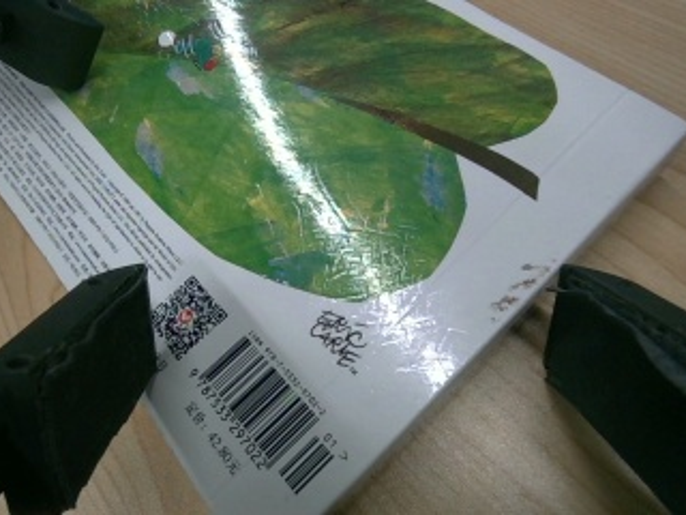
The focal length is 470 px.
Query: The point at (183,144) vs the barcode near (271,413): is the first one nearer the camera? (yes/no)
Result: no
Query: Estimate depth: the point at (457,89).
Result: Approximately 10.3 cm.
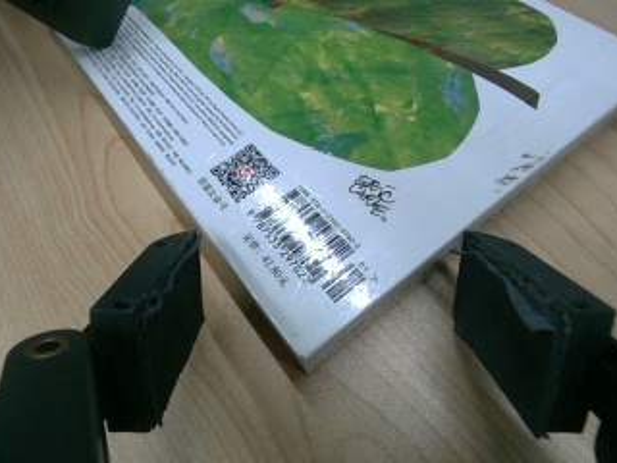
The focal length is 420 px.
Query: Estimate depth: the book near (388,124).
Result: Approximately 10.2 cm.
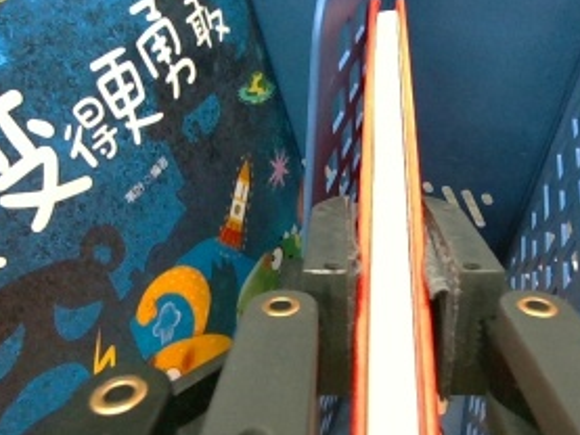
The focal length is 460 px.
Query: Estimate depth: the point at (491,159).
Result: Approximately 21.5 cm.
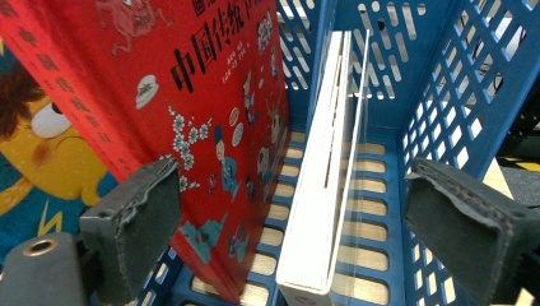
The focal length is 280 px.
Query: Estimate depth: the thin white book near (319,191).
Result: Approximately 10.0 cm.
